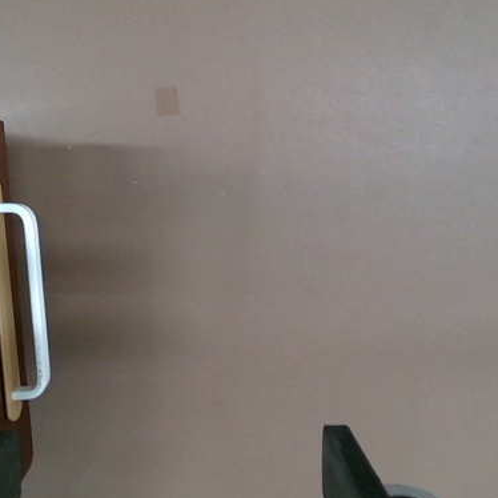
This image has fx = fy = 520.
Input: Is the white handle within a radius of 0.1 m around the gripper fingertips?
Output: No
